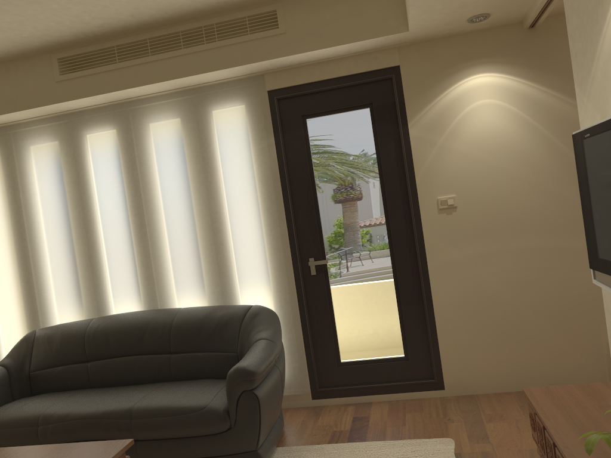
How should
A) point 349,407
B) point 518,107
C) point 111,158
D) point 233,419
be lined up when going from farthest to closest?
point 111,158
point 349,407
point 518,107
point 233,419

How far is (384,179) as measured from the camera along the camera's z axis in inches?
156

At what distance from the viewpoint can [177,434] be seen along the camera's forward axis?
318 centimetres

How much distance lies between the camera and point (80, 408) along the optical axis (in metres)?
3.39

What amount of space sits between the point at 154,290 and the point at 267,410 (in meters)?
1.59

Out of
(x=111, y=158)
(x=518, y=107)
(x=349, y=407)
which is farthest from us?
(x=111, y=158)

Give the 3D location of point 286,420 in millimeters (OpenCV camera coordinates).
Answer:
(-143, 1412, 3906)

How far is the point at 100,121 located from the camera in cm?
432

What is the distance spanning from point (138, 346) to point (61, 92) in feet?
6.64

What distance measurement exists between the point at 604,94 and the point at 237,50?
2.38 metres

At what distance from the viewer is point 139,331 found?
12.8 feet

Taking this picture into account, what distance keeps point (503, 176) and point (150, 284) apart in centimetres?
285

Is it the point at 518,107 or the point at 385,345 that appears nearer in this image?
the point at 518,107

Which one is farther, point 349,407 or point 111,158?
point 111,158

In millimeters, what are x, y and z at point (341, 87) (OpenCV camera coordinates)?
(266, -1061, 3961)

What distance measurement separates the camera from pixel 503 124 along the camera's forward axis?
3755 mm

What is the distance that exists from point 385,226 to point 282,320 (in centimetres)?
108

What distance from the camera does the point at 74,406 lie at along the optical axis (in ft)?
11.3

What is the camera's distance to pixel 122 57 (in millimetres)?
4179

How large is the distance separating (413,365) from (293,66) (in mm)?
2419

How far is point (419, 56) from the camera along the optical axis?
3.84 m

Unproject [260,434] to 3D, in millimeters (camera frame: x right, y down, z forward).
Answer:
(-265, 1209, 3113)

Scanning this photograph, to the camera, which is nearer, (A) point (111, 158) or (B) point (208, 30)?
(B) point (208, 30)
